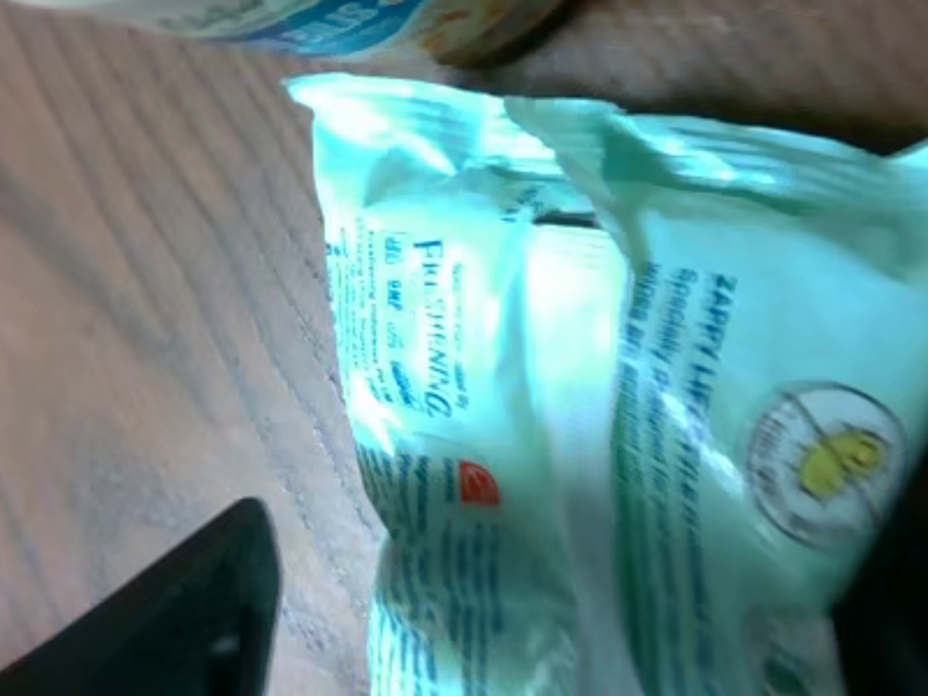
EE-frame vertical error the pale green pouch seen at [653, 386] ... Up: 1.3 inches.
lateral move to align with the pale green pouch seen at [653, 386] ... Right: 0.4 inches.
the pale green pouch seen at [653, 386] distance to camera ... 2.6 inches.
